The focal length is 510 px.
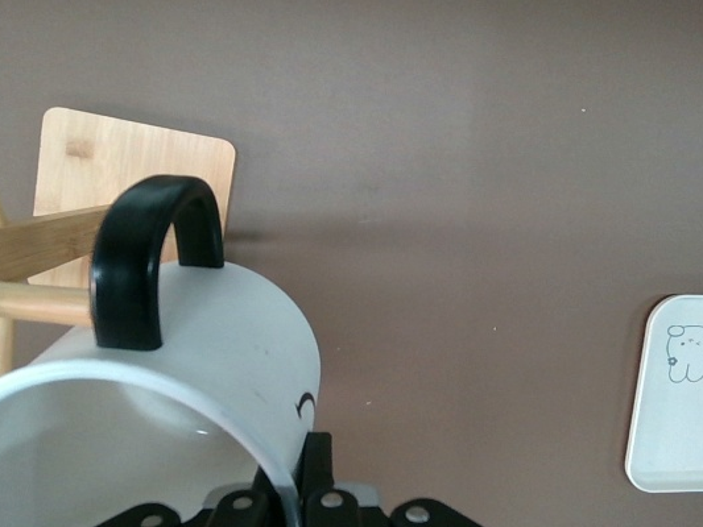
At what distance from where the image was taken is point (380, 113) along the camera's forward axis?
45.8 cm

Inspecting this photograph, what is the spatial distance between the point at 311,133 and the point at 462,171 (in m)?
0.14

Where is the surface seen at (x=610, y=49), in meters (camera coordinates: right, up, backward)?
(0.235, 0.195, -0.473)

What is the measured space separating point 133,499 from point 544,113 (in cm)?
45.0

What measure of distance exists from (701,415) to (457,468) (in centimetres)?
26.8

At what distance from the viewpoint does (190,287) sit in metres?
0.15

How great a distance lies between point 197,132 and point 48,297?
1.020 ft

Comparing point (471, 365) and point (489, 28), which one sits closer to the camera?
point (489, 28)

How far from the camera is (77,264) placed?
43.8 cm

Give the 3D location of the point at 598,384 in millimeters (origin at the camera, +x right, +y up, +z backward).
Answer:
(254, -125, -533)

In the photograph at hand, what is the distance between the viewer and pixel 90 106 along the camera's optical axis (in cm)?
42.6

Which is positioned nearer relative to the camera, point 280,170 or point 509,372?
point 280,170

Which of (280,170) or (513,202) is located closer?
(280,170)

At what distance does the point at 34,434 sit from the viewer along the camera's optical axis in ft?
0.48

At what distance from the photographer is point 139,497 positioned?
179mm

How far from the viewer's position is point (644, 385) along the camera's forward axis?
536 mm

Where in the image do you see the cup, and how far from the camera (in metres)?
(131, 448), 0.186 metres

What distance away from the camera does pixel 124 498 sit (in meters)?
0.17
